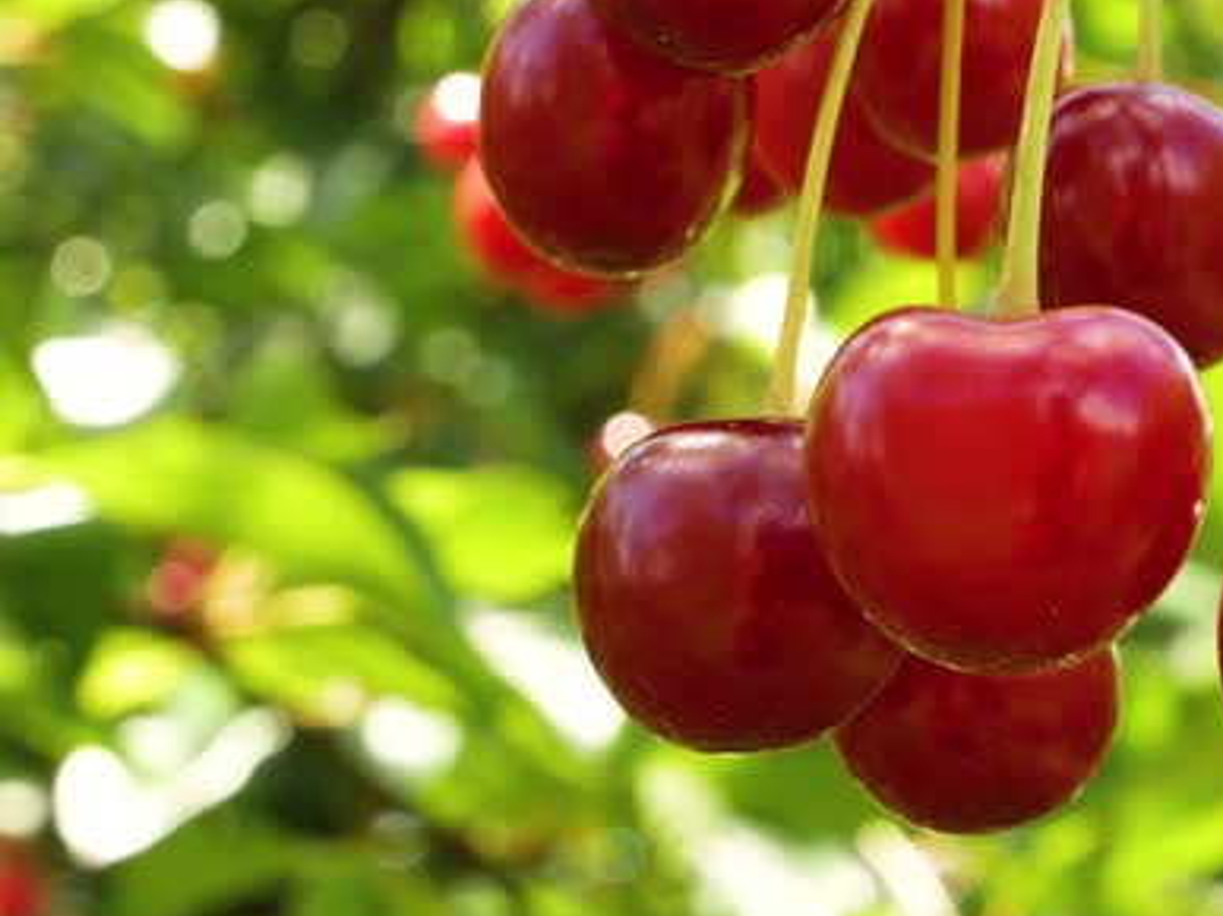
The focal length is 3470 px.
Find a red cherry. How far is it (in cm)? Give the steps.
Location: (1006, 478)
Opposite edges: (810, 503), (1208, 456)
Apparent span = sqrt((1208 - 810)**2 + (503 - 456)**2) = 401 px
Actual span ~ 2.4 cm
Distance = focal length * actual span / apparent span = 3470 * 2.4 / 401 = 20.8 cm
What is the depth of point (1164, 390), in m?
0.21
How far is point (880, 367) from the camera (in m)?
0.21
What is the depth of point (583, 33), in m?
0.25
